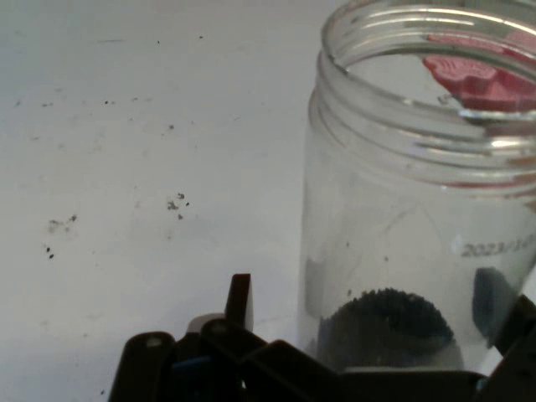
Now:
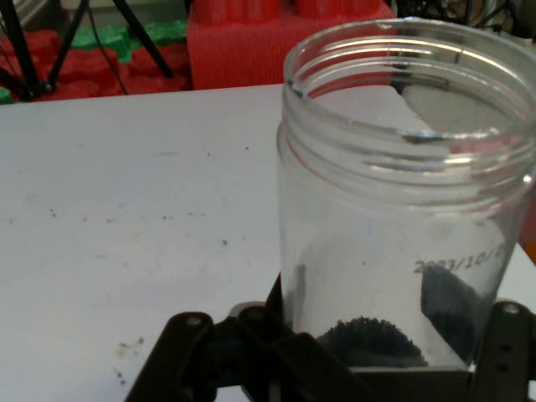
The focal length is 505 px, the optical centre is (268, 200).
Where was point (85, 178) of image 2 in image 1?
[21, 64]
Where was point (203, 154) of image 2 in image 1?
[152, 42]
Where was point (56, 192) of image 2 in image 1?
out of view
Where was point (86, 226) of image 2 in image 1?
[20, 110]
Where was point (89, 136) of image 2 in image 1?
[27, 24]
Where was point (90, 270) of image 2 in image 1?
[22, 153]
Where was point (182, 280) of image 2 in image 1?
[124, 162]
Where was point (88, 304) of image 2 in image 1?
[18, 185]
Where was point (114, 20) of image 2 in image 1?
out of view
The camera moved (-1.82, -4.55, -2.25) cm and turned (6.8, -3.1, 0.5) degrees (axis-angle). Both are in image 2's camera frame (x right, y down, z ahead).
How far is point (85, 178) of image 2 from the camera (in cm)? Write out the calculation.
In image 1: (21, 64)
Lens distortion: small
Without the rotation = (21, 64) rotated by (-6.8, 3.1, -0.5) degrees = (59, 131)
Parallax in y = 131 - 178 = -47 px
Pixels from centre = 131 - 200 = -69 px
Depth = (focal length * move down - pixels from centre * move ahead) / parallax = (505 * (-4.55) - (-69) * (-2.25)) / (-47) = (-2297.75 - 155.25) / (-47) = -2453 / (-47) = 52.2 cm
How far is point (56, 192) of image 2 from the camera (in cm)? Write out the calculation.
In image 1: out of view, so can't triangulate
Depth by eye: about 51.3 cm
